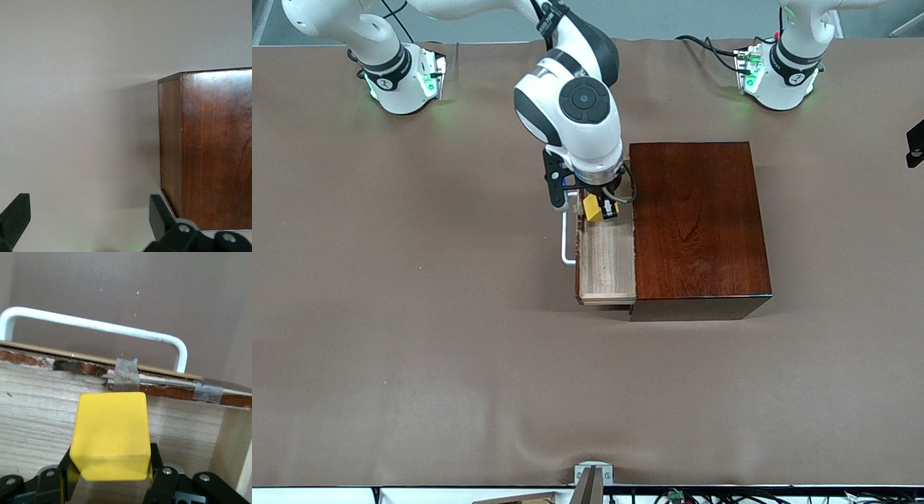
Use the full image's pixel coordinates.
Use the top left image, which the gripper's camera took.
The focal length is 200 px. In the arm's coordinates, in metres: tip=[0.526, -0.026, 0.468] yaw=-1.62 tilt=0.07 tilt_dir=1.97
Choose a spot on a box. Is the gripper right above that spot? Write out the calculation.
Box: pixel (219, 152)
Where the gripper would land: (108, 130)
Gap right in the image ≈ 0.233 m
Gap up in the image ≈ -0.020 m
Image right, in the arm's axes = (cos(yaw), sin(yaw)) = (cos(-1.62), sin(-1.62)) = (-0.049, -0.999)
Image up, in the arm's axes = (-sin(yaw), cos(yaw)) = (0.999, -0.049)
Move = gap right × image right + gap up × image up = 0.233 × (-0.049, -0.999) + (-0.020) × (0.999, -0.049) = (-0.031, -0.232) m
New position = tip + move = (0.526, -0.026) + (-0.031, -0.232) = (0.495, -0.258) m
Distance to move = √((-0.031)² + (-0.232)²) = 0.234 m
Lined up (within 0.02 m)? 0.234 ≥ 0.02, so no
